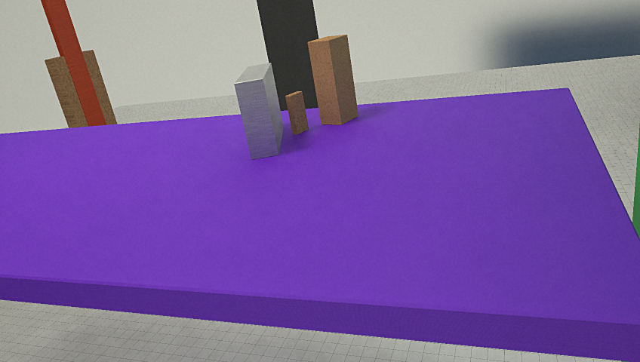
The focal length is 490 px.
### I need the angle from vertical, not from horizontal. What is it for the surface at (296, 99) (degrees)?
1

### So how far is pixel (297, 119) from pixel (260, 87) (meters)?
0.12

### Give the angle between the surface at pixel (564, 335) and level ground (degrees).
90

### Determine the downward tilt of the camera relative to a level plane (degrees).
21

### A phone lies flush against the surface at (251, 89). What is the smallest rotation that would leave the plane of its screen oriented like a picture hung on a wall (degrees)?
0

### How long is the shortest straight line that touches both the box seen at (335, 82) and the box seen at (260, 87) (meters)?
0.06

